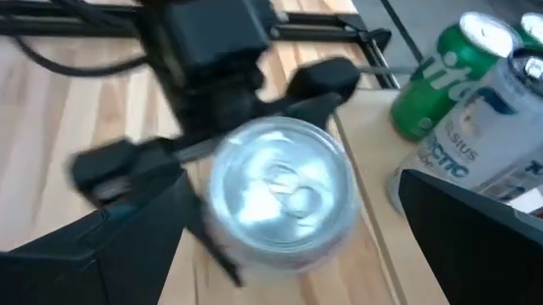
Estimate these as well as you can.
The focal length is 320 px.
I need the width of the silver can located at (284,203).

0.058 m

Looking at this photo, what's the depth of the silver-topped aluminium beverage can located at (525,104)?

0.169 m

